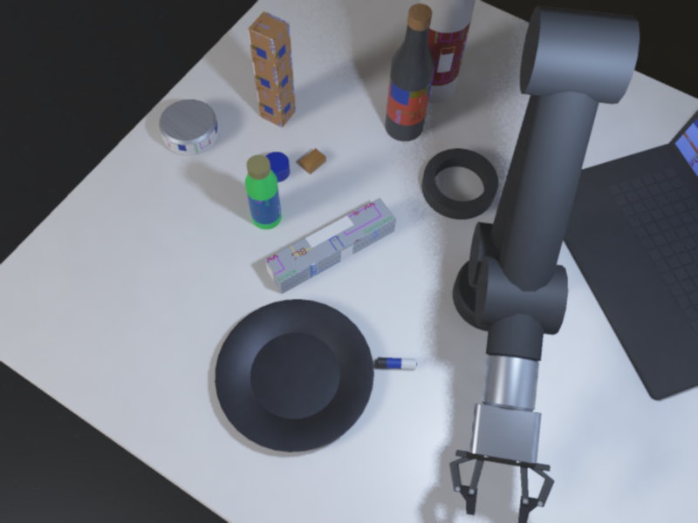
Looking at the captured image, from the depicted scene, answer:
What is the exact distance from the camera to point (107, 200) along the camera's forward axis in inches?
40.20

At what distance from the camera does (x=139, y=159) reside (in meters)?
1.05

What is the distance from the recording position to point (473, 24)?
1193 mm

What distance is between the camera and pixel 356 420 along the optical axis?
86.7cm

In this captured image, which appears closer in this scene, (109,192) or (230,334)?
(230,334)

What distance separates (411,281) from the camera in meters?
0.97

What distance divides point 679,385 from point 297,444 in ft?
1.61

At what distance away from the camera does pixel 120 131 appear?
2213mm

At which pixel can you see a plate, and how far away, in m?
(294, 375), 0.904 m

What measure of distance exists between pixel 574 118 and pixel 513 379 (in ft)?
0.91

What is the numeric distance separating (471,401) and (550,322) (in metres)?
0.19

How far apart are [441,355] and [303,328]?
18.7 centimetres

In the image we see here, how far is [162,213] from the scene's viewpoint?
3.326 ft

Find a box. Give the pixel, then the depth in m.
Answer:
[331,245], 0.953 m

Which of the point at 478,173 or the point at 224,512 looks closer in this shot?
the point at 224,512

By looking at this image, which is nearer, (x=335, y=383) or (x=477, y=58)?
(x=335, y=383)

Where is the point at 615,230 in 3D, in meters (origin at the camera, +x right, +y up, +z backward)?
(0.380, 0.044, -1.002)

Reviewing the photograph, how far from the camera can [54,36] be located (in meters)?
2.39

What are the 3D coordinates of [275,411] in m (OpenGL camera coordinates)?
(-0.093, -0.189, -0.882)
